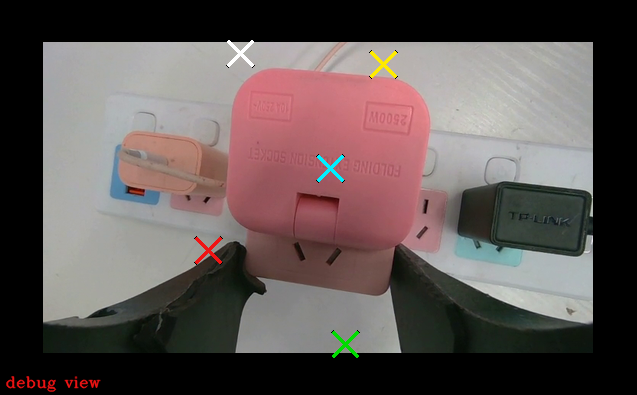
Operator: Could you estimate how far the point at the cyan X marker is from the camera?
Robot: 94 millimetres
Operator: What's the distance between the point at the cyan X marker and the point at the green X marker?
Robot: 149 millimetres
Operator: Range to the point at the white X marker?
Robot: 194 millimetres
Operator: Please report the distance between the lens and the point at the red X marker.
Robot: 204 millimetres
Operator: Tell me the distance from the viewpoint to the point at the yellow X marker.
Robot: 202 millimetres
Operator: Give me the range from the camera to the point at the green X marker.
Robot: 200 millimetres
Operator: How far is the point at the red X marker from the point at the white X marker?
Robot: 127 millimetres
